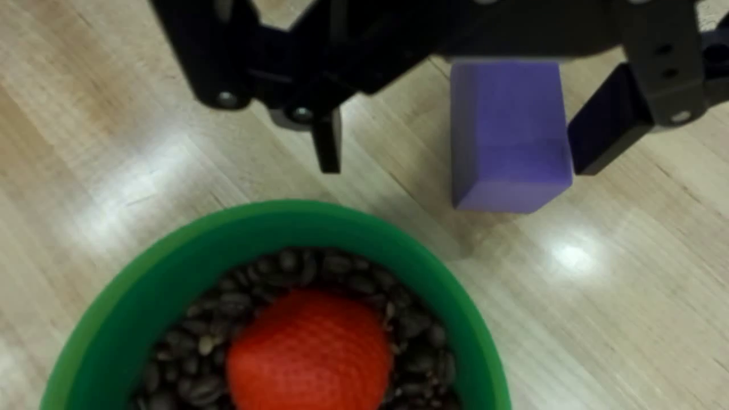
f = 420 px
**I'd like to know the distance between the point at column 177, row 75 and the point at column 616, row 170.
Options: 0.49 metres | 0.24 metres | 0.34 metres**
0.24 metres

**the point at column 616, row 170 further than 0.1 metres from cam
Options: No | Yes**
Yes

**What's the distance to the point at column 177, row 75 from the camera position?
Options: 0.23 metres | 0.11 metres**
0.23 metres

